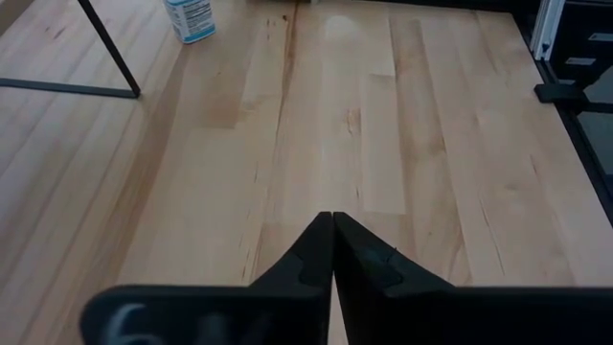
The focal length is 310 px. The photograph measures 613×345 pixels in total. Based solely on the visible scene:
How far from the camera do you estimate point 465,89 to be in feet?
1.258

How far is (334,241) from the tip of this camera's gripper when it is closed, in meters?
0.023

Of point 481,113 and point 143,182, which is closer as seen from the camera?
point 143,182

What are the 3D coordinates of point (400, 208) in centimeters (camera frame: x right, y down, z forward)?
(8.8, 3.1, 29.6)

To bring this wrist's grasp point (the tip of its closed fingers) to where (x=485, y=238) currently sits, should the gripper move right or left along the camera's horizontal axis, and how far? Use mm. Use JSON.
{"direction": "right", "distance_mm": 153}

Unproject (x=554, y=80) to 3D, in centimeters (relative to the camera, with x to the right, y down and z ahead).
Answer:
(31.7, -12.3, 39.6)

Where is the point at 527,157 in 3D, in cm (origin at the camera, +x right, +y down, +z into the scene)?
(23.8, -1.9, 33.4)

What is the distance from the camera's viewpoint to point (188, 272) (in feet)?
0.841

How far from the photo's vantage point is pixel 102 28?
28.5 centimetres

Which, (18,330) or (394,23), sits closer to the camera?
(18,330)

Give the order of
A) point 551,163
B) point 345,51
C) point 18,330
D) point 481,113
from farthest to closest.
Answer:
point 345,51
point 481,113
point 551,163
point 18,330

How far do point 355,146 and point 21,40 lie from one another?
446 millimetres

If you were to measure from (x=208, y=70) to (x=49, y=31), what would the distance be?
0.229m

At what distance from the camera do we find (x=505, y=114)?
1.197 feet

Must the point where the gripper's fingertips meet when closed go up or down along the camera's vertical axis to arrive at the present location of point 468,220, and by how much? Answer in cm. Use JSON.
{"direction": "down", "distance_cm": 2.4}

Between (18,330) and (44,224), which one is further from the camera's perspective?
(44,224)

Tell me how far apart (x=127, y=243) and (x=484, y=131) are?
381 millimetres

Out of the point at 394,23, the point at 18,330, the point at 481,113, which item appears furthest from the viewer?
the point at 394,23

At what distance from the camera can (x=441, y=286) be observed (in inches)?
2.36

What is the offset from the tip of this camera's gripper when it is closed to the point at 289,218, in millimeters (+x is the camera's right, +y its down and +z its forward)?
(-27, 21, 176)

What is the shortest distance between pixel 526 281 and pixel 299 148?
239mm

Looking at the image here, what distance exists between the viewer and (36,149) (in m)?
0.312

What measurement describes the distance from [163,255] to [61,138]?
180 millimetres

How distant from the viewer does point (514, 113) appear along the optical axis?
367 millimetres

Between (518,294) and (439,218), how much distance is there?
0.277 metres

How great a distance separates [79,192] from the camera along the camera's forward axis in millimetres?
289

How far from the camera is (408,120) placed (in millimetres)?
353
